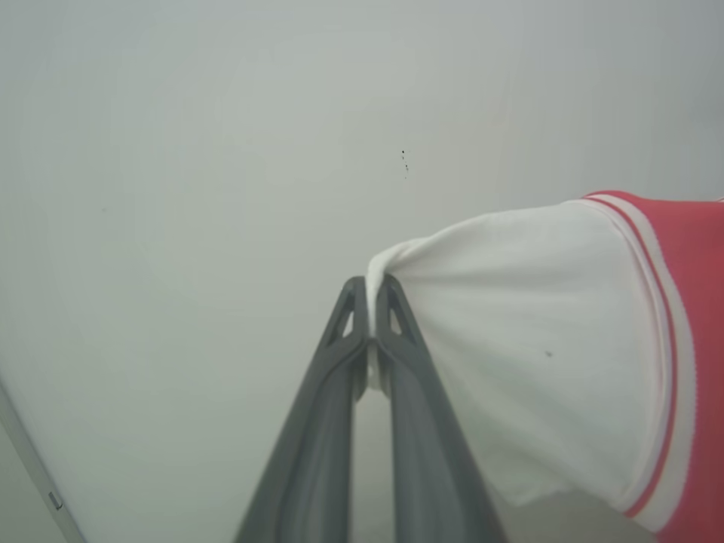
Input: I'd like the distance from the camera to the spot at pixel [257, 205]. [metres]
Output: Maybe 0.612 m.
Input: quick q: the spot at pixel [225, 431] under 1 m from the cam? (yes/no)
Output: Yes
Input: Tell me how far into the scene the spot at pixel [236, 473] sits, measured from the camera. [metres]
Output: Maybe 0.683 m.
Input: Estimate depth: the spot at pixel [572, 93]. [metres]
Output: I'd say 0.611 m.
Input: Find the depth of the spot at pixel [104, 32]. [metres]
Output: Roughly 0.520 m from the viewpoint.
Input: what is distance of the spot at pixel [501, 21] to the camera
[metres]
Output: I'd say 0.589 m.
